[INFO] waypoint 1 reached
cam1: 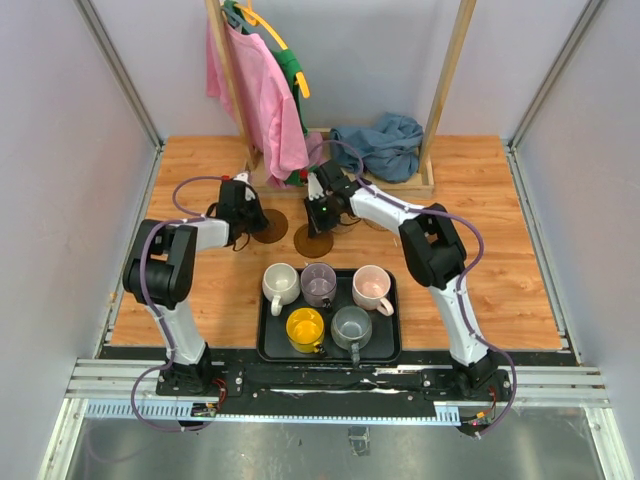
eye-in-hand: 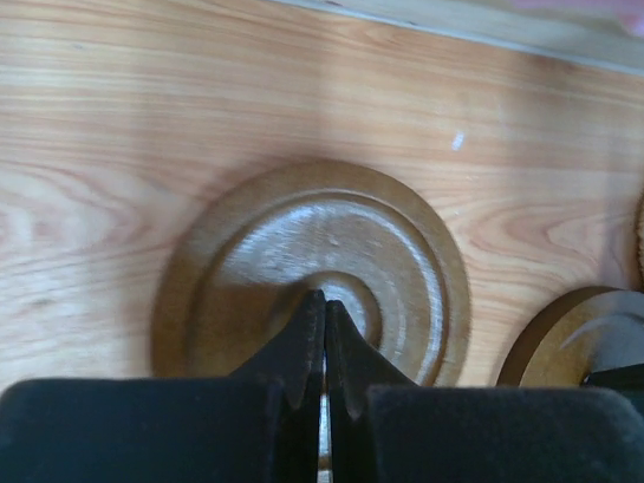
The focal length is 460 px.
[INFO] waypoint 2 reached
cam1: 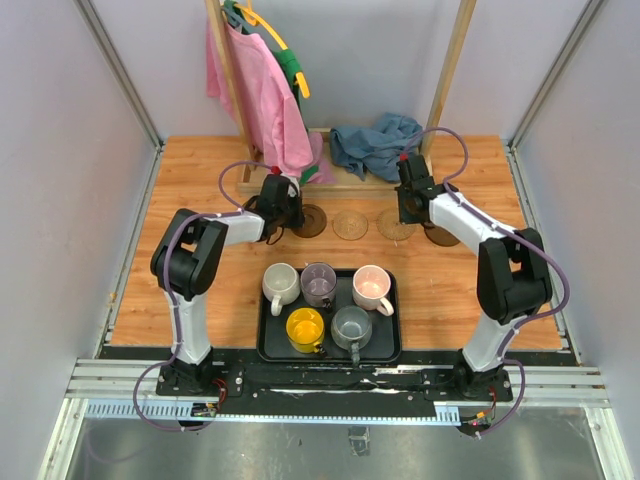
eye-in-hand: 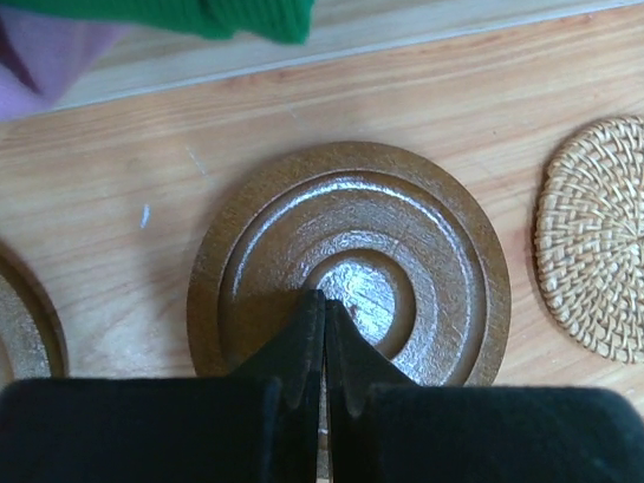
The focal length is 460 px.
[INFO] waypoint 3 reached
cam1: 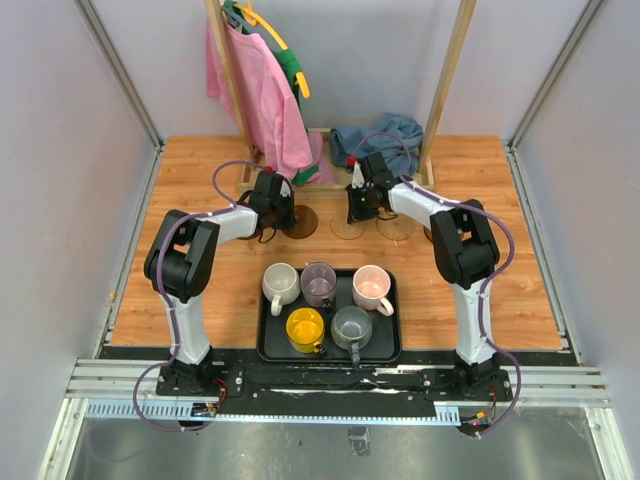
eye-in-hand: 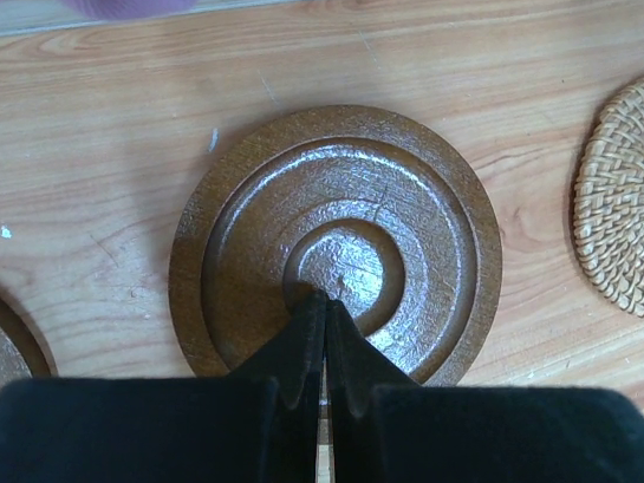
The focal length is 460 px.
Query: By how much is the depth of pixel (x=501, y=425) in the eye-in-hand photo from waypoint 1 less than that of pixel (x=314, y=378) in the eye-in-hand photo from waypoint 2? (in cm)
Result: 5 cm
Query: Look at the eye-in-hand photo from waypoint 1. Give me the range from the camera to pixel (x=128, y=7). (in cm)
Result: 13 cm
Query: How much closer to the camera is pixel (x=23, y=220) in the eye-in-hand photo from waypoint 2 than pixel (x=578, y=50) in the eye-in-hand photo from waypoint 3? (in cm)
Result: 3 cm
